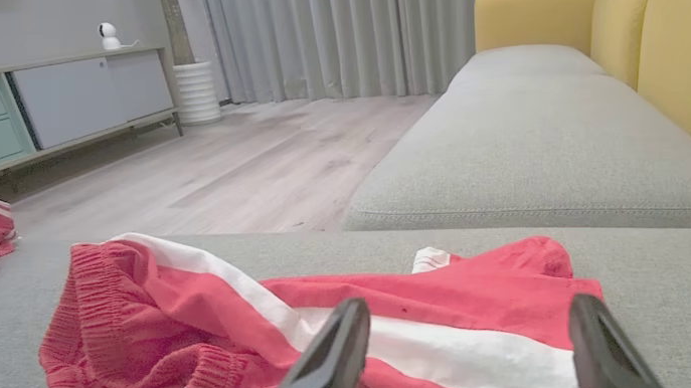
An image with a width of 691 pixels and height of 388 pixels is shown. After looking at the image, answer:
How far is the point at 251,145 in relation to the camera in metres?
2.797

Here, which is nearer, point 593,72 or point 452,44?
point 593,72

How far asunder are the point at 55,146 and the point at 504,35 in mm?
2187

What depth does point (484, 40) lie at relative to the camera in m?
2.779

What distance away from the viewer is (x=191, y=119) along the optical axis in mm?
3540

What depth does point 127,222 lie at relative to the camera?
1861 mm

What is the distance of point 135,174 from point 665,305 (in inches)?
99.55

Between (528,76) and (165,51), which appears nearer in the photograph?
(528,76)

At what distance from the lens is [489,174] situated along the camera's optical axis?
657 mm

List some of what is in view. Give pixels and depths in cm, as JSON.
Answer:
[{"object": "striped leg", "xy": [463, 363], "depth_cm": 22.3}]

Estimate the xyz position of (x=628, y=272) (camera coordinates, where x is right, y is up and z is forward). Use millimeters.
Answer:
(198, -53, 317)

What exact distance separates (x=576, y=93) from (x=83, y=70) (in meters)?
2.340

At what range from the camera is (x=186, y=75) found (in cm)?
343.7

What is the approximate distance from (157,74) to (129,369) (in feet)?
10.136

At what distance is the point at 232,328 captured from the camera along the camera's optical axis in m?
0.253

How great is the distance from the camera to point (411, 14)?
146.59 inches

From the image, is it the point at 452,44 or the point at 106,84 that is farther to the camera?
the point at 452,44

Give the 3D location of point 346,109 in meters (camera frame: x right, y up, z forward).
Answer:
(0.023, 0.561, 3.545)
